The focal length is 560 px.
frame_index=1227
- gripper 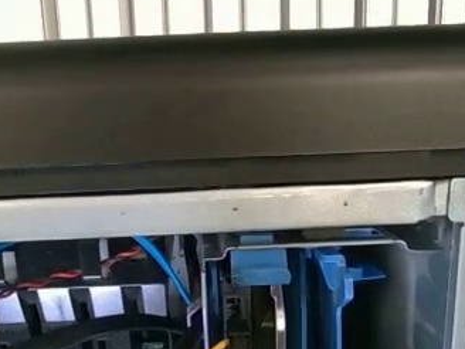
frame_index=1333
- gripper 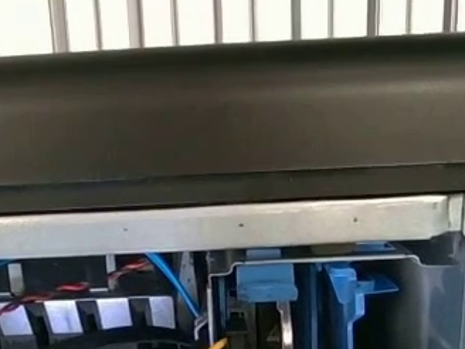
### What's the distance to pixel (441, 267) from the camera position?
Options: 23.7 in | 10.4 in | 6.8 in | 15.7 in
6.8 in

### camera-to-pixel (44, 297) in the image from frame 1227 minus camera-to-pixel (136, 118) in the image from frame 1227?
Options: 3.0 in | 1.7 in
3.0 in

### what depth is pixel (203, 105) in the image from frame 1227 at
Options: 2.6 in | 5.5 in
5.5 in

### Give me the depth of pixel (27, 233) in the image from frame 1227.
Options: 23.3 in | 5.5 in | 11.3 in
5.5 in

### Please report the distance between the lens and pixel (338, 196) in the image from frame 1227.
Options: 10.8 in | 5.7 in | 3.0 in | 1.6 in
5.7 in

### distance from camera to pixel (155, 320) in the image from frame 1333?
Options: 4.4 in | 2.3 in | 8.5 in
8.5 in

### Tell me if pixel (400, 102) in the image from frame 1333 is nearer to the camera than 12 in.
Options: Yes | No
Yes

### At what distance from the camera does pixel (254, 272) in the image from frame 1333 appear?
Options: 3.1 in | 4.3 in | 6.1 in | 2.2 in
6.1 in

